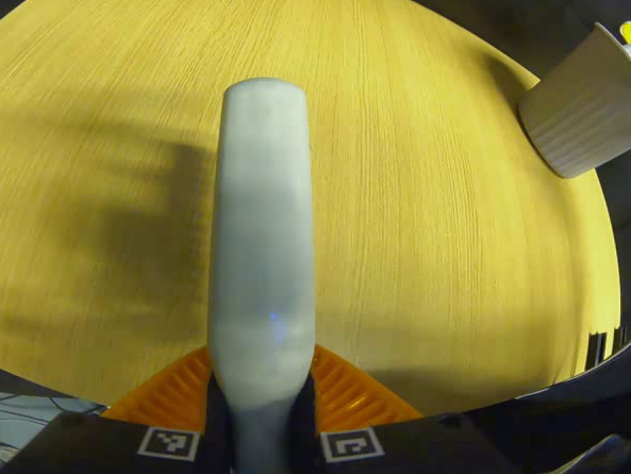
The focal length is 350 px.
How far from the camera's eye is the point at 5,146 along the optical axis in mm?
156

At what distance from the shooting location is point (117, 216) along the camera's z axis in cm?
18.4

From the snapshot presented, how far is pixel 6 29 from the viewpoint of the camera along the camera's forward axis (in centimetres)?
16.6

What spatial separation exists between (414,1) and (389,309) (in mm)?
612

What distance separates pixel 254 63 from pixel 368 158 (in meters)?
0.140

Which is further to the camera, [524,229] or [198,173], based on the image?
[524,229]

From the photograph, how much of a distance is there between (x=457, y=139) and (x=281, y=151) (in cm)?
28.9

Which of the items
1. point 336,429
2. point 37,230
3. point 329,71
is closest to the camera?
point 336,429

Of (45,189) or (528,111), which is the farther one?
(528,111)

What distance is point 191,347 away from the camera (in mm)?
185

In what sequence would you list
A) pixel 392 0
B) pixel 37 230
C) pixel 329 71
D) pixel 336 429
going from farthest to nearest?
pixel 392 0
pixel 329 71
pixel 37 230
pixel 336 429

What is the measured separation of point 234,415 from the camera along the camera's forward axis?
0.099m

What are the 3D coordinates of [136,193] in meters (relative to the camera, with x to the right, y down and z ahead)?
(-0.113, -0.029, 0.193)

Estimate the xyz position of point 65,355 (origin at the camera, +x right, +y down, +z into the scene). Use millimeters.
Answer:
(-141, 87, 151)

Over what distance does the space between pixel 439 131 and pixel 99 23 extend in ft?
1.215

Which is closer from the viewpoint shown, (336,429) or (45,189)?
(336,429)

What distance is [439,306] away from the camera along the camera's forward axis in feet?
0.871

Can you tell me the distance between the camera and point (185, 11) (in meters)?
0.254

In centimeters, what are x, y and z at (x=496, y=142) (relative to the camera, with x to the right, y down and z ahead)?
(23.8, -12.6, 37.9)

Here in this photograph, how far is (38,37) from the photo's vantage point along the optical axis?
180 millimetres

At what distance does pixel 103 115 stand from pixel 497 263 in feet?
1.242

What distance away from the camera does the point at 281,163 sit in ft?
0.400

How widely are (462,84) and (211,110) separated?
1.166 feet
